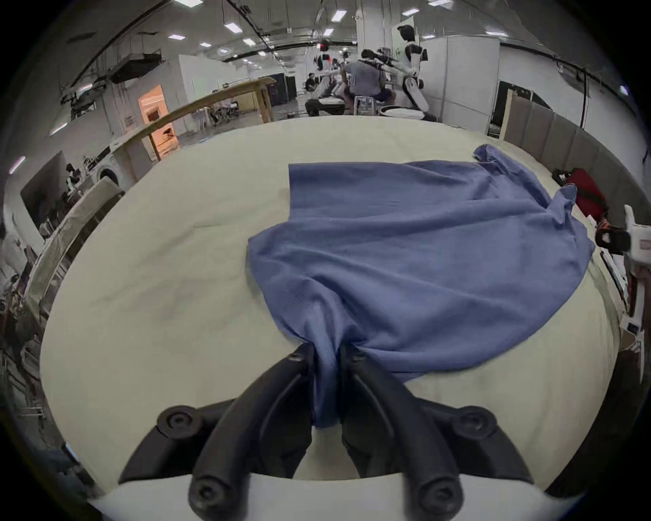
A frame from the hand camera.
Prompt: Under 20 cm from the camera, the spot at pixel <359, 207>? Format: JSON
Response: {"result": false}

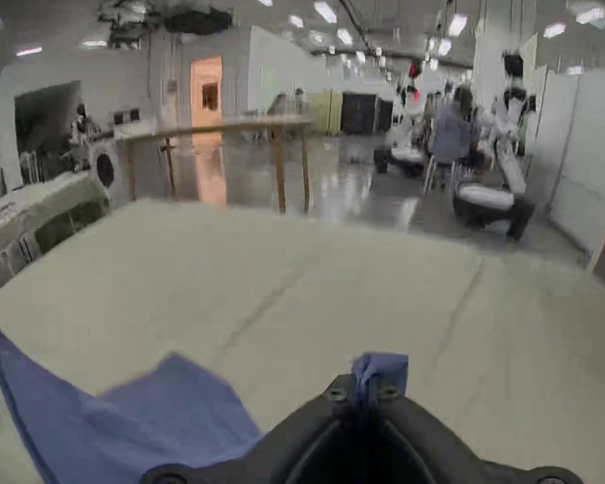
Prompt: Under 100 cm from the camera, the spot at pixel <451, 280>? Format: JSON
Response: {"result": true}

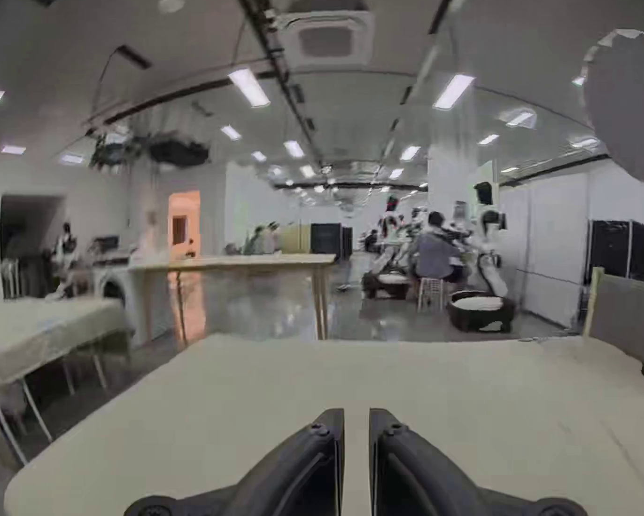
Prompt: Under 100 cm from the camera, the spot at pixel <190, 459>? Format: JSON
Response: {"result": true}

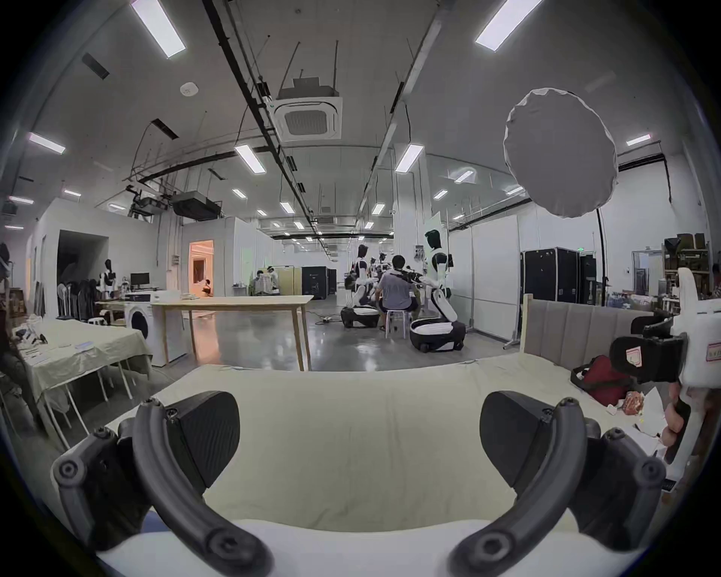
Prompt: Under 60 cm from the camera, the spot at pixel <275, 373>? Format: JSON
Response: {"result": false}

